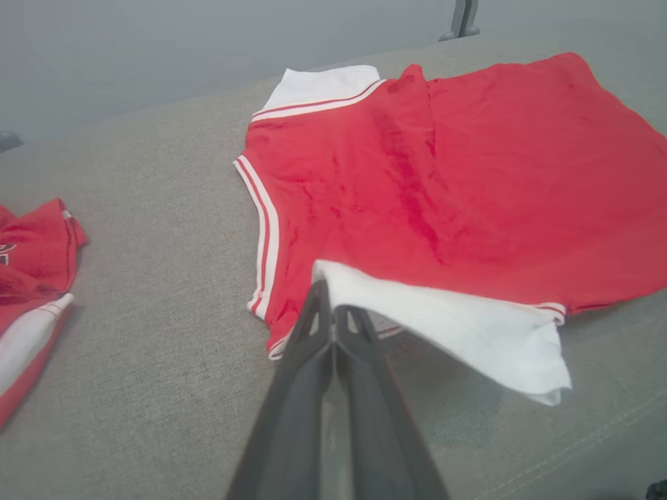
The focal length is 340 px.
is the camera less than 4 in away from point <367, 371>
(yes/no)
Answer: yes
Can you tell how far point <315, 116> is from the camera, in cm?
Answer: Roughly 35.7 cm from the viewpoint.
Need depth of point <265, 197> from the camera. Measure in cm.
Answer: Estimated at 29.1 cm.
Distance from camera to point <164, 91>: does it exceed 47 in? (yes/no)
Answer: no
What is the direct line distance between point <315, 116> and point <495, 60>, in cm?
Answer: About 27.4 cm, straight-line.
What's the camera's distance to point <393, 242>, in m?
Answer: Approximately 0.267 m.
